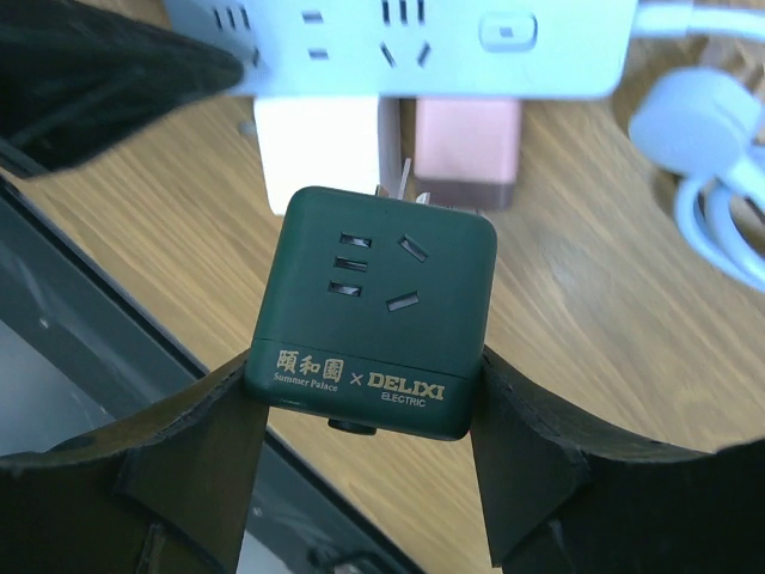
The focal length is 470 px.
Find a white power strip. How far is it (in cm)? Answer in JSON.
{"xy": [395, 48], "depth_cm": 17.0}
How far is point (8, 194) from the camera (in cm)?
33.2
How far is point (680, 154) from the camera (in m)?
0.161
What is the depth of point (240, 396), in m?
0.115
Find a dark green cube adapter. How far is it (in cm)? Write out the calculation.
Location: (367, 343)
Edge pixels: (352, 431), (394, 199)
Span in the image = sqrt((394 - 352)**2 + (431 - 199)**2) = 236 px
Physical span ~ 5.7 cm
Depth = focal length * physical span / span in the image = 470 * 5.7 / 236 = 11.4 cm
